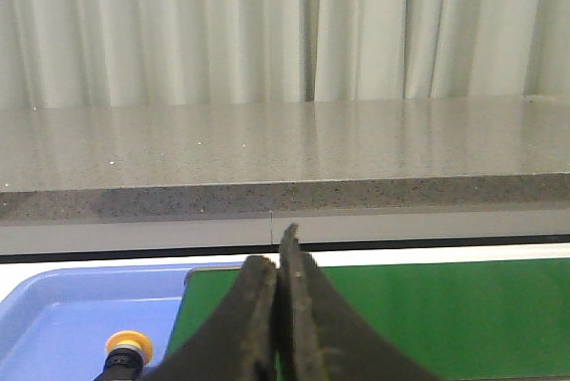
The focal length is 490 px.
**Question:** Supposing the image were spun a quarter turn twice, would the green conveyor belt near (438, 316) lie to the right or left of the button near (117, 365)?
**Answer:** left

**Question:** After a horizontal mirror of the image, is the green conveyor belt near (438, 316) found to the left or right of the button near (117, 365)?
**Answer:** left

